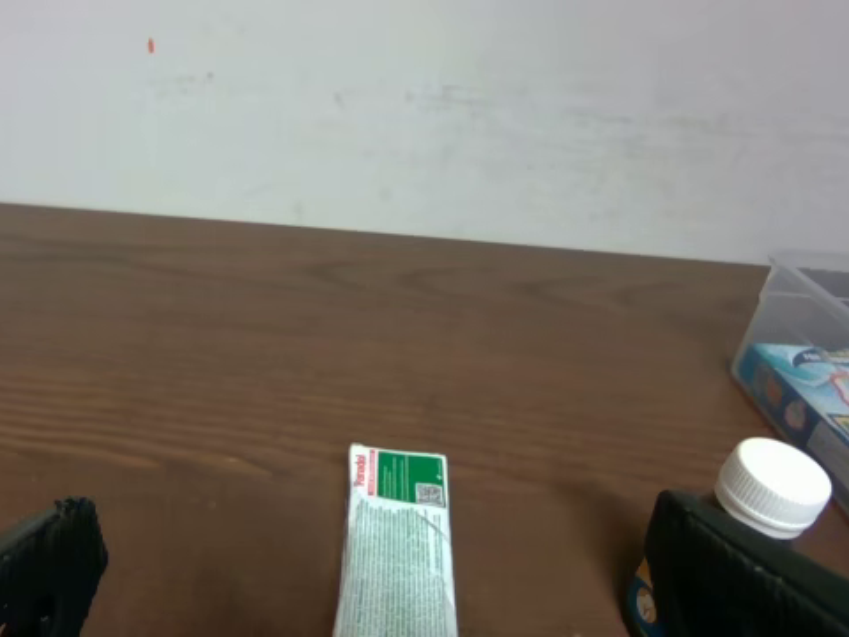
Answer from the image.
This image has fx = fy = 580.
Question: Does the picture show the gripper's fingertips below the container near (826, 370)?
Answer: yes

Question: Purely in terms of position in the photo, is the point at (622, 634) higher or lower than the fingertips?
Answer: lower

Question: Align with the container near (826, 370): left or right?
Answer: right

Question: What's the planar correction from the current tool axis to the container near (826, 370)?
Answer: right: 291 millimetres, then down: 113 millimetres

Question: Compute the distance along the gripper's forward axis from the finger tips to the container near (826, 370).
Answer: 236 millimetres

